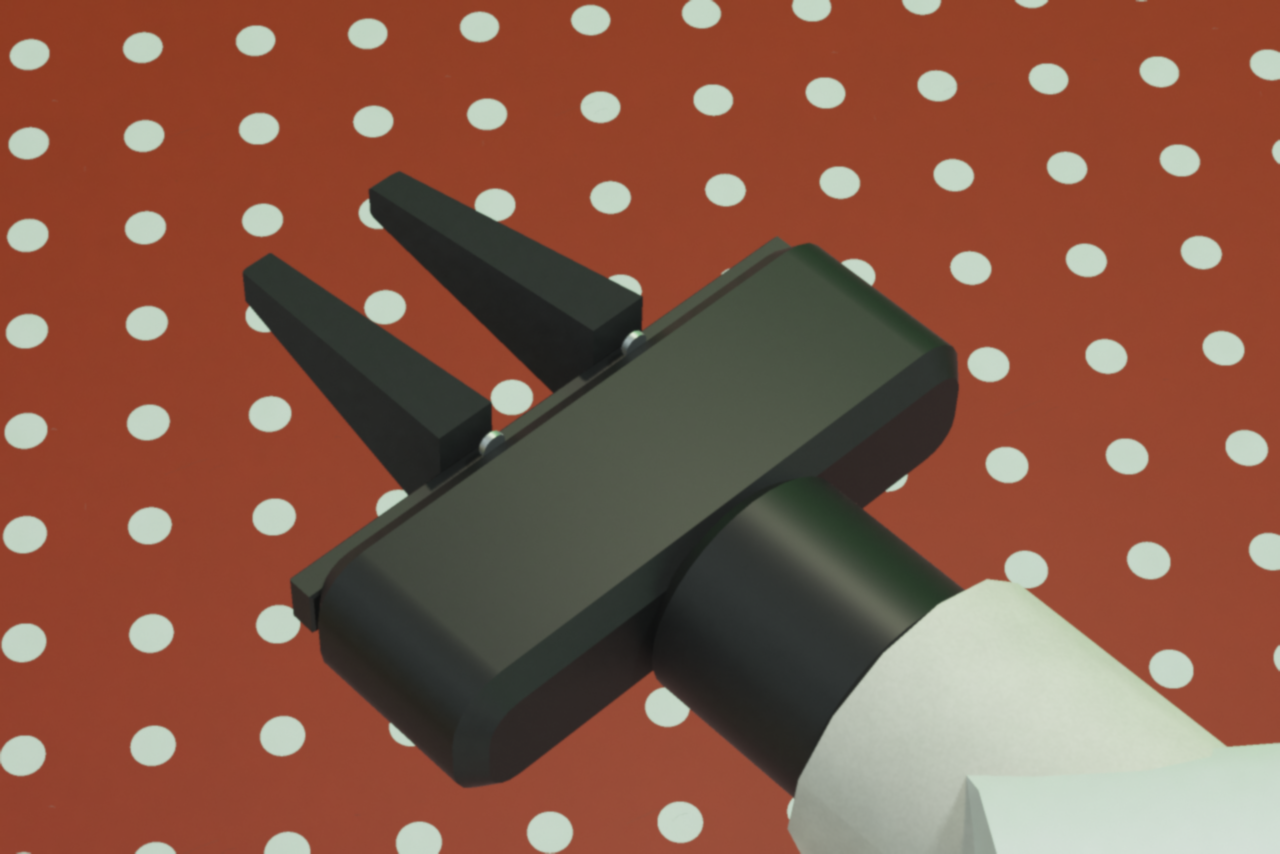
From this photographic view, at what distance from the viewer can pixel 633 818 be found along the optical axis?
55.22 inches

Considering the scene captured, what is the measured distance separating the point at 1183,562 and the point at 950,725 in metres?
0.987

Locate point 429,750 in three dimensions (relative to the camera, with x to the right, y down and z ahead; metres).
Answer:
(-0.035, 0.054, 0.541)

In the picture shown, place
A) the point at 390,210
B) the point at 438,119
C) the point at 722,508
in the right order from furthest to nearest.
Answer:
the point at 438,119
the point at 390,210
the point at 722,508

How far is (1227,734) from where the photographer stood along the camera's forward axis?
1.430 m

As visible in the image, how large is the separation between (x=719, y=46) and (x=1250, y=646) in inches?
16.25

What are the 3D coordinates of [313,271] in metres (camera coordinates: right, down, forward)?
(-0.156, -0.074, 1.558)

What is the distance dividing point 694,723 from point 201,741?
0.704 ft

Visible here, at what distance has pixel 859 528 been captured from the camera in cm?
54.3

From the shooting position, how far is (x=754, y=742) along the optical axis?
1.767ft

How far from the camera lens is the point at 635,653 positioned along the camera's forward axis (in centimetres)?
55.2

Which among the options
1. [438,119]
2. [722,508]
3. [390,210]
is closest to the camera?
[722,508]

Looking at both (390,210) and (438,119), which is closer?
(390,210)

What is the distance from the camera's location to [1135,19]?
65.03 inches

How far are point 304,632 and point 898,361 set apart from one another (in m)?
0.903

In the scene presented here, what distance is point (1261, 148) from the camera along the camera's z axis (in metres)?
1.608

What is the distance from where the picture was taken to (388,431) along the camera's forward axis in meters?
0.579

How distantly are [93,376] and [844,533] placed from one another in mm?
1024

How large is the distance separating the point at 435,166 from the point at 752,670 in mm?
1079

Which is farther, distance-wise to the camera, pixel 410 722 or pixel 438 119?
pixel 438 119

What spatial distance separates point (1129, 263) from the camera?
5.145ft

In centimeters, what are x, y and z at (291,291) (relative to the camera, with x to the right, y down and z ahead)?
(-6.3, -2.5, 59.3)

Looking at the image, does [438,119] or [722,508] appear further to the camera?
[438,119]
